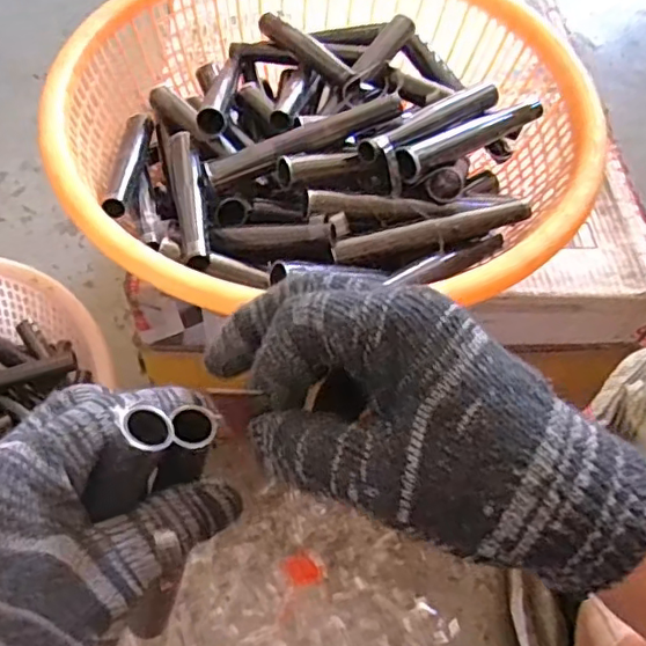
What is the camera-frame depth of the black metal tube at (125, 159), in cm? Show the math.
Edges: (146, 114), (112, 218)
Real size across the line of sight: about 8.8 cm
Apparent size = sqrt((146 - 112)^2 + (218 - 114)^2) = 109 px
Focal length: about 670 px
Distance = focal length * real size / apparent size = 670 * 8.8 / 109 = 54.1 cm
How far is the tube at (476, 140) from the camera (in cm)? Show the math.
Edges: (399, 169), (542, 104)
Real size across the line of sight: about 12.0 cm
Apparent size = sqrt((542 - 399)^2 + (169 - 104)^2) = 157 px
Distance = focal length * real size / apparent size = 670 * 12.0 / 157 = 51.2 cm
